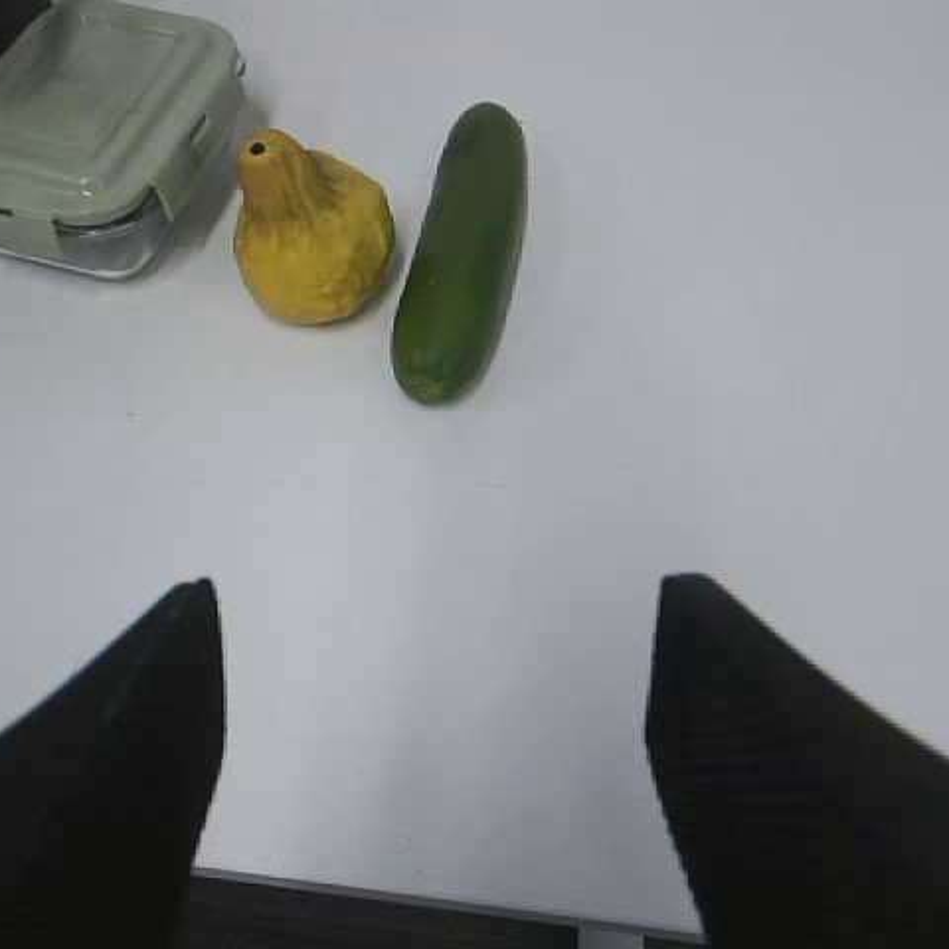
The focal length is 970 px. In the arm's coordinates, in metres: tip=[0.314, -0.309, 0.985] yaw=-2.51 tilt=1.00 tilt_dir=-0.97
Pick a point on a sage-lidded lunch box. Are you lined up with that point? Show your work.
Sage-lidded lunch box: at (84, 129)
Spot straight below the gripper: (393, 896)
Gap right in the picture ≈ -0.133 m
Gap up in the picture ≈ 0.288 m
Picture right, in the arm's axes = (cos(yaw), sin(yaw)) = (cos(-2.51), sin(-2.51)) = (-0.807, -0.590)
Picture up, in the arm's axes = (-sin(yaw), cos(yaw)) = (0.590, -0.807)
Move = gap right * picture right + gap up * picture up = -0.133 * (-0.807, -0.590) + 0.288 * (0.590, -0.807) = (0.277, -0.154) m
Target = tip + move = (0.314, -0.309) + (0.277, -0.154) = (0.591, -0.463) m
Length of the move = sqrt(0.277^2 + (-0.154)^2) = 0.317 m
Lined up (within 0.02 m)? 0.317 >= 0.02, so no
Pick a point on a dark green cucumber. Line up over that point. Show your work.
Dark green cucumber: at (461, 246)
Spot straight below the gripper: (393, 896)
Gap right in the picture ≈ 0.024 m
Gap up in the picture ≈ 0.240 m
Picture right, in the arm's axes = (cos(yaw), sin(yaw)) = (cos(-2.51), sin(-2.51)) = (-0.807, -0.590)
Picture up, in the arm's axes = (-sin(yaw), cos(yaw)) = (0.590, -0.807)
Move = gap right * picture right + gap up * picture up = 0.024 * (-0.807, -0.590) + 0.240 * (0.590, -0.807) = (0.122, -0.208) m
Target = tip + move = (0.314, -0.309) + (0.122, -0.208) = (0.436, -0.517) m
Length of the move = sqrt(0.122^2 + (-0.208)^2) = 0.241 m
Lined up before moving (within 0.02 m)? 0.241 >= 0.02, so no
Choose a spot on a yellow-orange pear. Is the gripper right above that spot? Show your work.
Yellow-orange pear: at (315, 226)
Spot straight below the gripper: (393, 896)
Gap right in the picture ≈ -0.034 m
Gap up in the picture ≈ 0.236 m
Picture right, in the arm's axes = (cos(yaw), sin(yaw)) = (cos(-2.51), sin(-2.51)) = (-0.807, -0.590)
Picture up, in the arm's axes = (-sin(yaw), cos(yaw)) = (0.590, -0.807)
Move = gap right * picture right + gap up * picture up = -0.034 * (-0.807, -0.590) + 0.236 * (0.590, -0.807) = (0.167, -0.170) m
Target = tip + move = (0.314, -0.309) + (0.167, -0.170) = (0.481, -0.479) m
Length of the move = sqrt(0.167^2 + (-0.170)^2) = 0.238 m
Lined up (within 0.02 m)? 0.238 >= 0.02, so no
